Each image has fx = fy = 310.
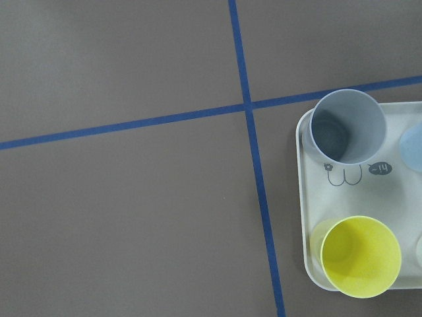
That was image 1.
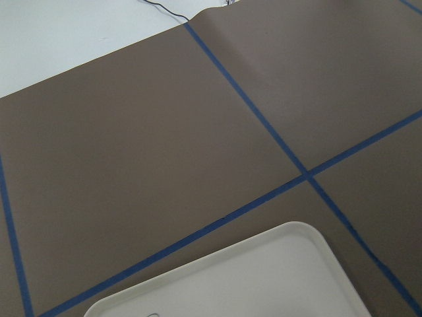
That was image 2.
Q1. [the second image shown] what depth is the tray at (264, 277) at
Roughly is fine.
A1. 35 centimeters.

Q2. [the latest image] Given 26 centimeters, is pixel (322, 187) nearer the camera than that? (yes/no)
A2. No.

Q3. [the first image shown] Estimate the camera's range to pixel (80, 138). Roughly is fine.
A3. 42 centimeters.

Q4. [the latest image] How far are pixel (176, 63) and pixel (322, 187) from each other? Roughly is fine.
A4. 33 centimeters.

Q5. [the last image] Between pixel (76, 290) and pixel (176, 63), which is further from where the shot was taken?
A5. Pixel (176, 63).

